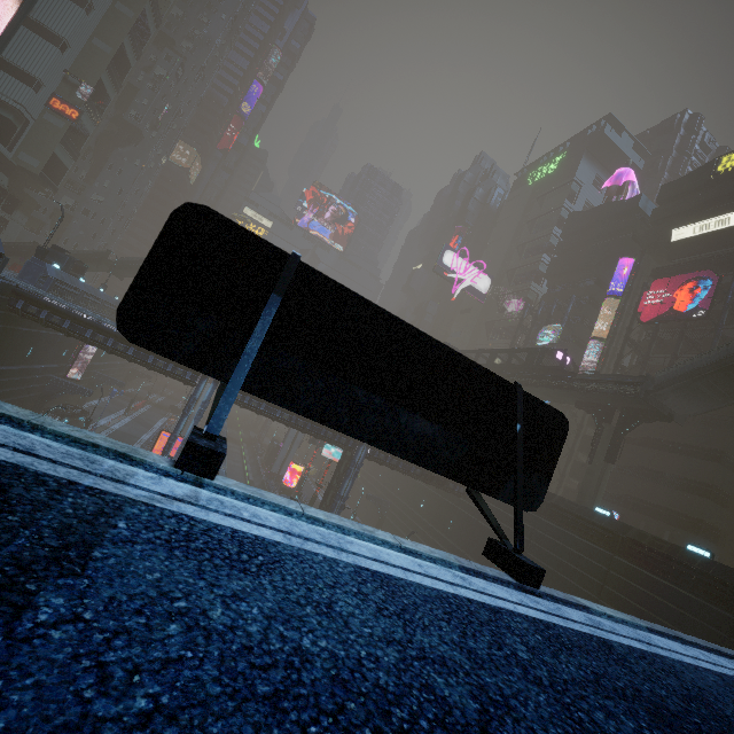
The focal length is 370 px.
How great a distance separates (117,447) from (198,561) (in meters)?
1.71

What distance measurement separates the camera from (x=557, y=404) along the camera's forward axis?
4691 centimetres

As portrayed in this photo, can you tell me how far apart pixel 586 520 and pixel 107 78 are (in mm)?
75824

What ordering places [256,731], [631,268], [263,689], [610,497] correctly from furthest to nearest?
[631,268]
[610,497]
[263,689]
[256,731]

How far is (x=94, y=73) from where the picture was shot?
157ft

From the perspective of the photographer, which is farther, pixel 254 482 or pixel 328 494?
pixel 254 482

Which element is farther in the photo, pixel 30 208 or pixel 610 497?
pixel 30 208

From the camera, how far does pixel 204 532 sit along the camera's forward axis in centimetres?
252

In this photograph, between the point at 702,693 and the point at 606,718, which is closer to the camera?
the point at 606,718

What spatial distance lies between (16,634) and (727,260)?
50.4 metres

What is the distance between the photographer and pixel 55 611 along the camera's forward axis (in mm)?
1408

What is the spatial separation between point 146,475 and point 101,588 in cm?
157

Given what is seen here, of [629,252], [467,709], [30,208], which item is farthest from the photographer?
[30,208]

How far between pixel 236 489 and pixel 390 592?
1.72 m

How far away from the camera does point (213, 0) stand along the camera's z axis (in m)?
68.3

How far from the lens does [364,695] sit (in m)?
1.69

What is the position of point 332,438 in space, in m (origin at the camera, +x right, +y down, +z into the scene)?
(-2.96, 6.07, 31.08)

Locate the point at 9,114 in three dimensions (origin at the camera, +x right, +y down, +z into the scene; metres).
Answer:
(-41.92, -29.67, 43.06)

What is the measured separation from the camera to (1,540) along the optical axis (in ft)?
5.38

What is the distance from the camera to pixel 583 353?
4938 centimetres

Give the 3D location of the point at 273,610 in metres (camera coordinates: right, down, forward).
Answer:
(-0.51, 1.34, 2.01)

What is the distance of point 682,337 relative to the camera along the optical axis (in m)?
34.8

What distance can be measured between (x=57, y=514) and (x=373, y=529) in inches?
123
